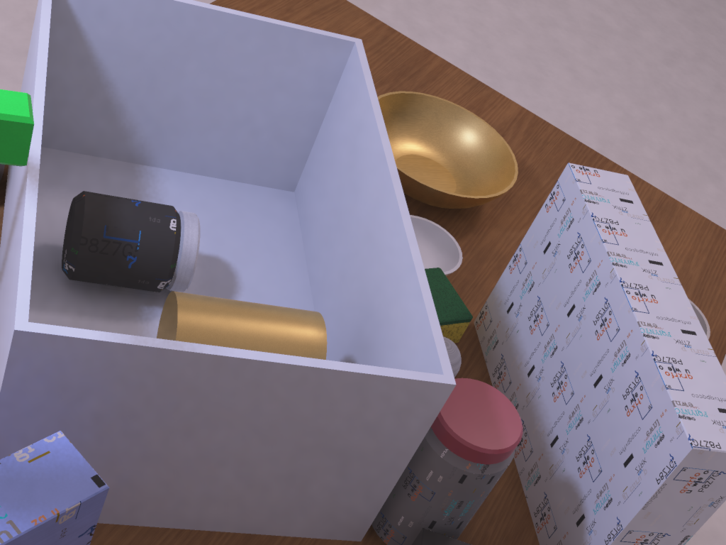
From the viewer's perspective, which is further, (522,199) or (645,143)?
(645,143)

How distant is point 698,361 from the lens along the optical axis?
30.43 inches

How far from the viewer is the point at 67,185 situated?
95.9 centimetres

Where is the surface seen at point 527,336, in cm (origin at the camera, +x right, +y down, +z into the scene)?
(13.2, 5.2, 92.4)

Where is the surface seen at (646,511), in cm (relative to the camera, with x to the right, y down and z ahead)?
(18.5, 15.6, 74.9)

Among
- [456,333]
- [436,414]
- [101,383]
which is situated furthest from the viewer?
[456,333]

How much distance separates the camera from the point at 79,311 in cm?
86.2

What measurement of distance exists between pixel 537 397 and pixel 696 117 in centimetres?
226.1

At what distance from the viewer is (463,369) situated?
97.1 centimetres

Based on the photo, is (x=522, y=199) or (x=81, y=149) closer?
(x=81, y=149)

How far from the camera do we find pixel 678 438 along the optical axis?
0.72m

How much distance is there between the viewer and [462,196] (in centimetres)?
107.2

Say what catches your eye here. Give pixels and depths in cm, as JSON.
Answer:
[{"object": "bowl", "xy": [446, 151], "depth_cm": 119.0}]

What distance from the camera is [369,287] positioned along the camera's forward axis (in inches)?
33.10

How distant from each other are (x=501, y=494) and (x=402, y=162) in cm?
39.9

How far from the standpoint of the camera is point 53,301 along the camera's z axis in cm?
86.0

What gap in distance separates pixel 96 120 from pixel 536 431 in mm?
447

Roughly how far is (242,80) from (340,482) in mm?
379
